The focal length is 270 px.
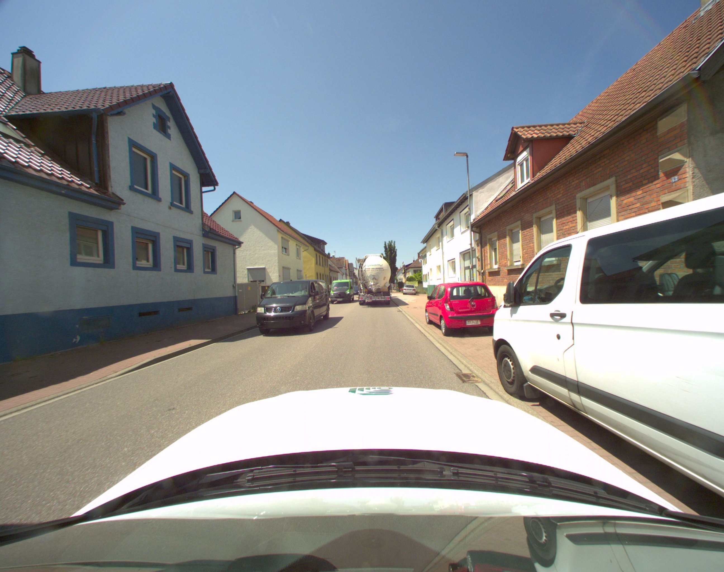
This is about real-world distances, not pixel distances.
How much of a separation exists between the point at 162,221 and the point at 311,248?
27222 millimetres

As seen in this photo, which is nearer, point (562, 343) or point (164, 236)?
point (562, 343)

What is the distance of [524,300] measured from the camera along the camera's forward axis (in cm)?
334

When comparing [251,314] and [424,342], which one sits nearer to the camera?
[424,342]

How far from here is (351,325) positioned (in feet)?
36.0

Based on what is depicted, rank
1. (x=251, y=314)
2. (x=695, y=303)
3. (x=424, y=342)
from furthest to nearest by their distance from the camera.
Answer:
(x=251, y=314) > (x=424, y=342) > (x=695, y=303)

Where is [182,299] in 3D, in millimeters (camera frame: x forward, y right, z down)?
(11723, -7972, 664)

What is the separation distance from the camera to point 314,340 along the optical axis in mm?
8002

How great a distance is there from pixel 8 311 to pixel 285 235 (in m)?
23.8

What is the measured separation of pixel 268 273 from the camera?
78.4 feet

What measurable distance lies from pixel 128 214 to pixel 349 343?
29.0 ft

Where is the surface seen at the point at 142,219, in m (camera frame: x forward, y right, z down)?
(9.86, -8.16, -2.32)

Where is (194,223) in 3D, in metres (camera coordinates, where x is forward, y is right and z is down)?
(12.73, -8.11, -2.84)

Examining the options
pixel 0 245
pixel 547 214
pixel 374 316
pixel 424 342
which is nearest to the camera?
pixel 0 245

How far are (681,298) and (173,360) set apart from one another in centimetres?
830

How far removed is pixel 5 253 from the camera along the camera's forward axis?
193 centimetres

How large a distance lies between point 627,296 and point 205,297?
15.0m

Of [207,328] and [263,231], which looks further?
[263,231]

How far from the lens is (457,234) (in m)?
18.5

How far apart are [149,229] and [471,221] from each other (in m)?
15.2

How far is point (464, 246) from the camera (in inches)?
674

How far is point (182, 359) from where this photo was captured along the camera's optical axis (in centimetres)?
659

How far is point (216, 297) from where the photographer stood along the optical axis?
561 inches
